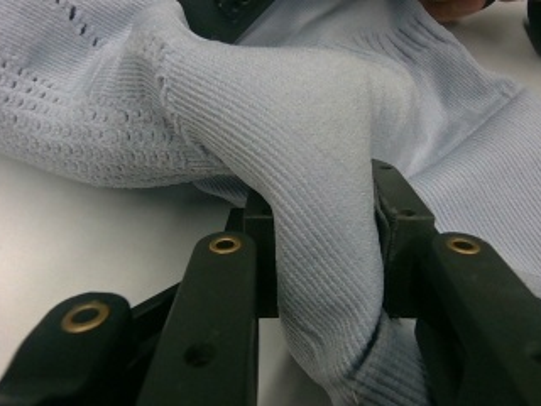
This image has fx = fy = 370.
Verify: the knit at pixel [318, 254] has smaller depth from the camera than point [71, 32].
Yes.
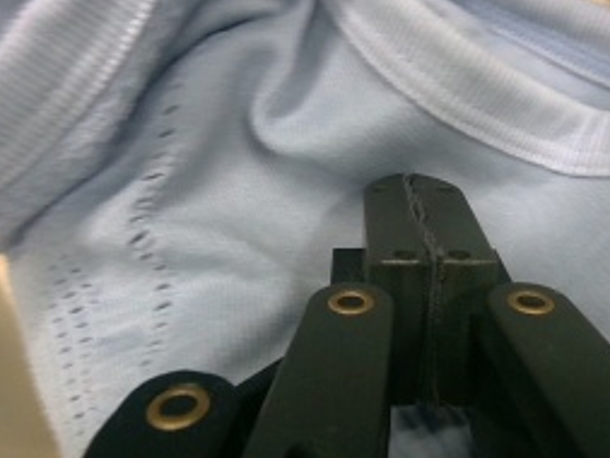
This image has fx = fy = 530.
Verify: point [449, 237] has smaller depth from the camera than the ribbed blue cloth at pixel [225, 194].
Yes.
